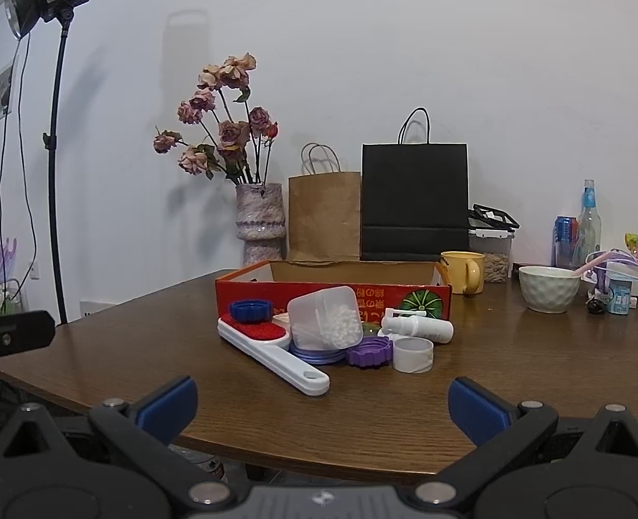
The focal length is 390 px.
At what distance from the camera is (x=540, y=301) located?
1.867 ft

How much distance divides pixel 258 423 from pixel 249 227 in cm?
72.9

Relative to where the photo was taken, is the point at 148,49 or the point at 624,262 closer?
the point at 624,262

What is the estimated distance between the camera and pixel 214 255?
3.826 ft

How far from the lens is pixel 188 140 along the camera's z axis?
1136 millimetres

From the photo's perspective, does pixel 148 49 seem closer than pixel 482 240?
No

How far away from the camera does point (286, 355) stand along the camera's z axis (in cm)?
38.8

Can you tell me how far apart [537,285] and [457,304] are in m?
0.151

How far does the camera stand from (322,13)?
38.00 inches

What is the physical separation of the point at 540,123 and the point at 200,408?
0.984 metres

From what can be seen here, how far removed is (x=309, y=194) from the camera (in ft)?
3.277

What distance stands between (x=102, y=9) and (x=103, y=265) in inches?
43.95

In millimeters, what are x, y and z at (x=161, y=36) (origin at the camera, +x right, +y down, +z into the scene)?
(-561, -808, 1132)

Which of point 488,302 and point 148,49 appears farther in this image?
point 148,49

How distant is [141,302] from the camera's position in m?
0.724

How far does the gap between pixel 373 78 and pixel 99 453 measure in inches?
41.35

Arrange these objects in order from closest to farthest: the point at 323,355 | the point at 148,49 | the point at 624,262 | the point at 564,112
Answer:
the point at 323,355, the point at 624,262, the point at 564,112, the point at 148,49

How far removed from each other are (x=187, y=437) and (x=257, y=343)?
15.6 cm

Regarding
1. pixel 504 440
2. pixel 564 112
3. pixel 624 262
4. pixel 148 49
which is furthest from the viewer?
pixel 148 49

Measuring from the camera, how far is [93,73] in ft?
4.088

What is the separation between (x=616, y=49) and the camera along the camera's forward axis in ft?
2.353

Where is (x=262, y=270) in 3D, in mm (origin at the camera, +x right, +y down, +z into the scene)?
(-105, 20, 713)

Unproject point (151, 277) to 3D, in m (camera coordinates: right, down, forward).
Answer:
(-0.585, 0.057, 1.257)
